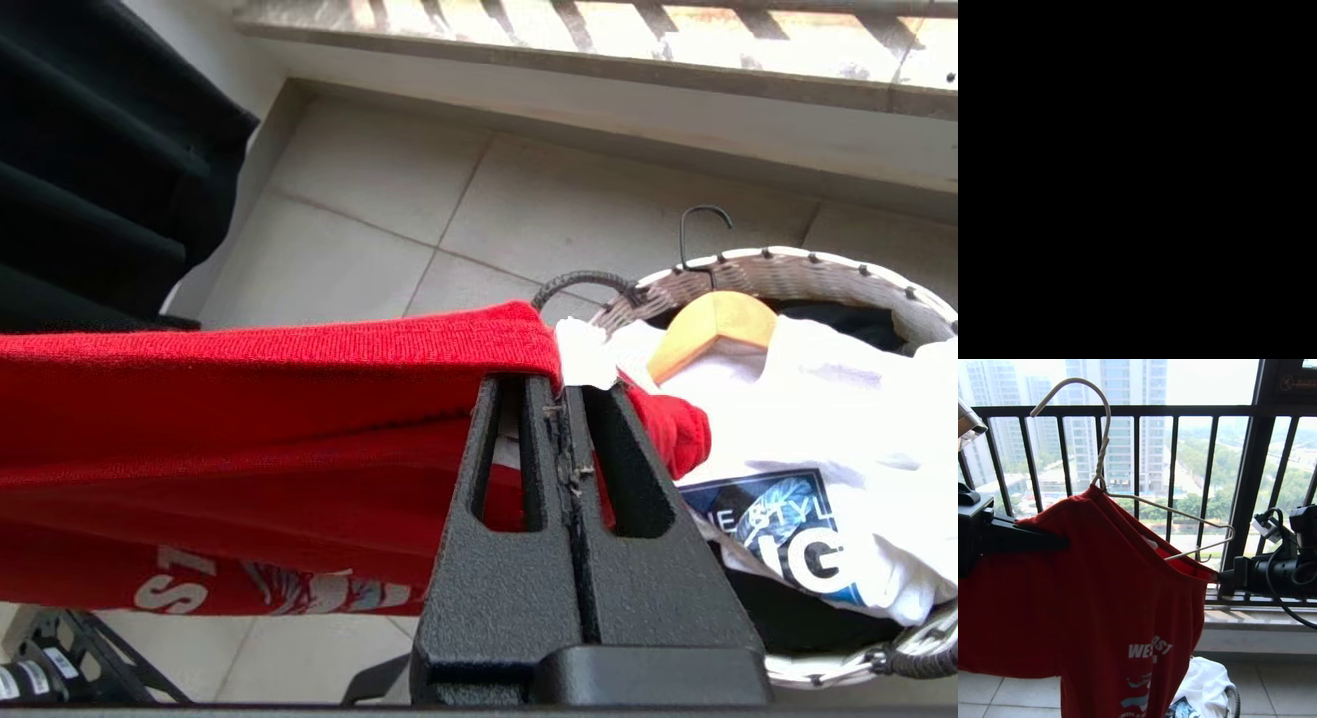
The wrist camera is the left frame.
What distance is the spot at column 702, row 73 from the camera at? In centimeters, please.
Depth: 72.4 centimeters.
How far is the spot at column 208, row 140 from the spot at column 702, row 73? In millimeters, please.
The distance is about 554 millimeters.
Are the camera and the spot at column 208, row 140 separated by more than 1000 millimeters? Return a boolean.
False
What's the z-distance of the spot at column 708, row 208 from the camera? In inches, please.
37.5 inches, roughly.
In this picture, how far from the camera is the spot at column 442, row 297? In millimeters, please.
I'd estimate 1189 millimeters.
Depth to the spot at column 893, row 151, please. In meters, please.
Approximately 0.718 meters.
